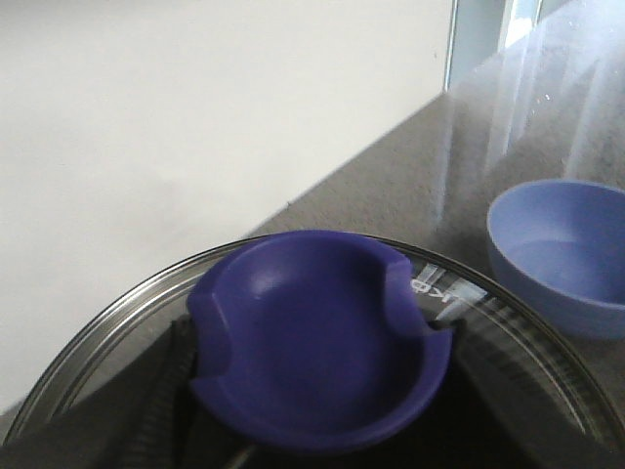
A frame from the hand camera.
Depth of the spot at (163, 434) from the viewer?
9.3 cm
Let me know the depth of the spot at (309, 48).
46.9 cm
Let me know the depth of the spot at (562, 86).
75.0 cm
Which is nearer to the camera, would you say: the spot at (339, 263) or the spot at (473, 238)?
the spot at (339, 263)
